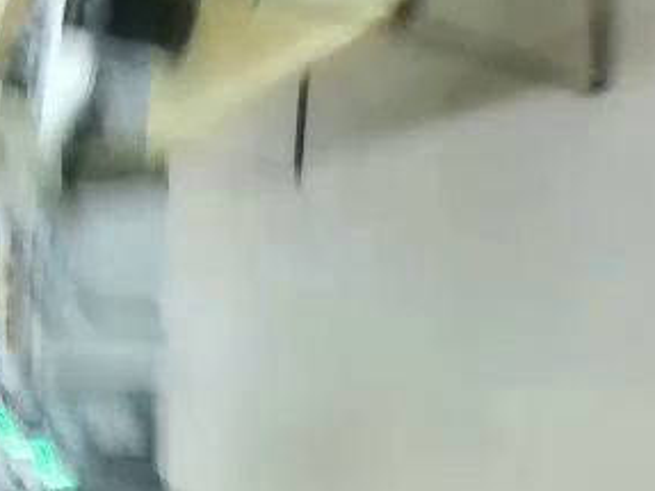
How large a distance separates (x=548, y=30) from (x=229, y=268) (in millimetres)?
547

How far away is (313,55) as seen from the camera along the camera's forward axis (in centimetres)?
48.0

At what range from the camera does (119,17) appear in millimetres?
671

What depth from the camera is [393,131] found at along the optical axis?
0.695 m

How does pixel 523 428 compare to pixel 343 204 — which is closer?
pixel 523 428

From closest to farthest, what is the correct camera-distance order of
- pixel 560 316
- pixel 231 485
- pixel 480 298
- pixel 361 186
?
1. pixel 560 316
2. pixel 480 298
3. pixel 361 186
4. pixel 231 485

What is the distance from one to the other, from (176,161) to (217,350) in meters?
0.331

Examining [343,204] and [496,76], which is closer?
[496,76]

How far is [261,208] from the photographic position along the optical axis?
909 mm

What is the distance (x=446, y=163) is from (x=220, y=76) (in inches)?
7.29

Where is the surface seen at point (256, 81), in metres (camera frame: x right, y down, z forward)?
(-0.048, -0.112, 0.550)

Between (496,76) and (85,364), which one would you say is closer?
(496,76)

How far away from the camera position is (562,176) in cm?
51.6

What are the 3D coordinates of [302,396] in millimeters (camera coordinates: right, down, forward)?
(-25, 147, 793)

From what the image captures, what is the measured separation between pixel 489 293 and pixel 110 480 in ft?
7.186

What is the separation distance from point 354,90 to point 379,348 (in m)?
0.244

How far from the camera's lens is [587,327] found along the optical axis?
48.3 cm

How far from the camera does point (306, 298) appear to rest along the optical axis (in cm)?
80.2

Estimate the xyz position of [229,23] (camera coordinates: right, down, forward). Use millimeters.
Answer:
(-75, -169, 607)

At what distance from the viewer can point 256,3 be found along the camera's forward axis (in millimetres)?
560

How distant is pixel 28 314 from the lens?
2.340 meters

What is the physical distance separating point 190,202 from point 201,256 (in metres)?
0.098

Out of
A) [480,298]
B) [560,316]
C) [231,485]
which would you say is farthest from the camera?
[231,485]
